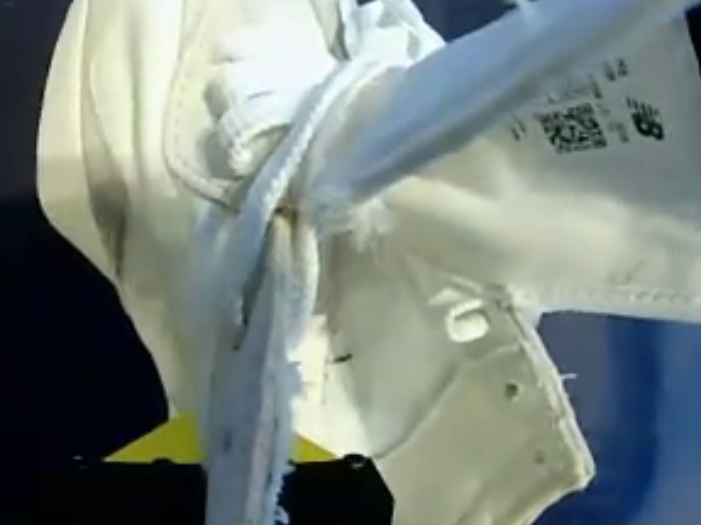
From the viewpoint, pixel 555,347 is farther than pixel 3,199 by approximately one hundred fifty-four millimetres.
Pixel 418,6 and pixel 142,23 differ in depth, and the closer of them is pixel 142,23.
The distance between the lens and pixel 1,20 is one hundred eighty-three millimetres.
Pixel 3,199 and pixel 3,194 sit about two millimetres from each other.
